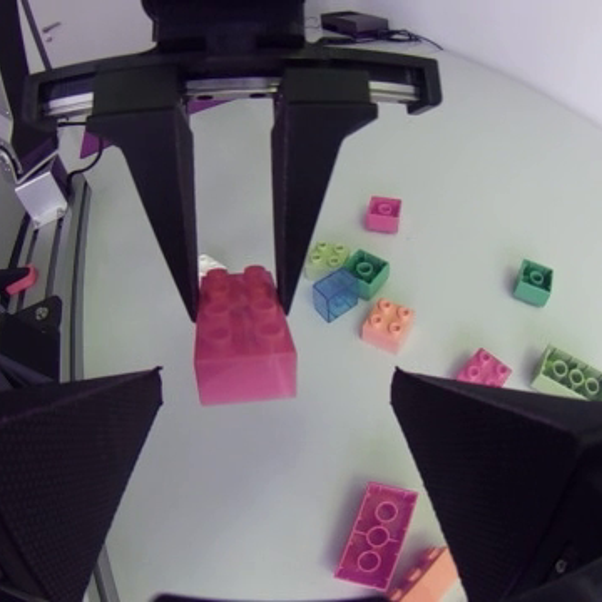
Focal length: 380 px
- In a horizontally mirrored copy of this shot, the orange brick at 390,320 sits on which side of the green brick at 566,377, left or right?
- Right.
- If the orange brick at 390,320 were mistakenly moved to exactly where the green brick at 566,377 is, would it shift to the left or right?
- Right.
